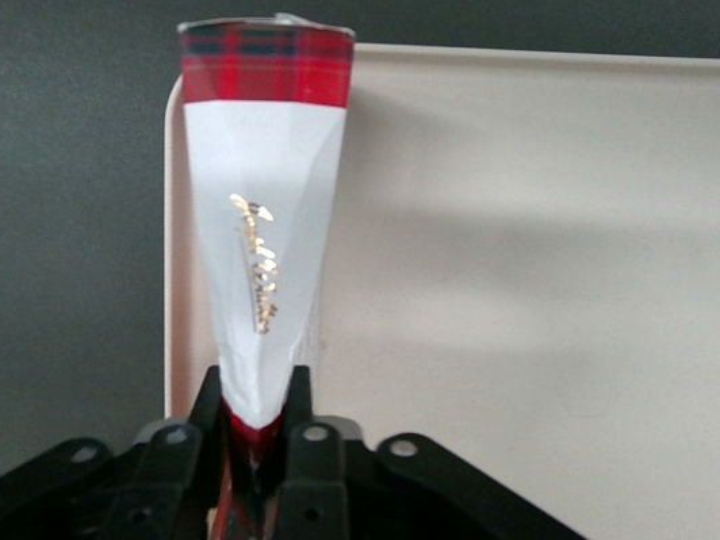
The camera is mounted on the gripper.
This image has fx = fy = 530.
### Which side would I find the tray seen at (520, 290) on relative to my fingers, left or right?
right

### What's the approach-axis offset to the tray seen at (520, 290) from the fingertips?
about 2.7 in

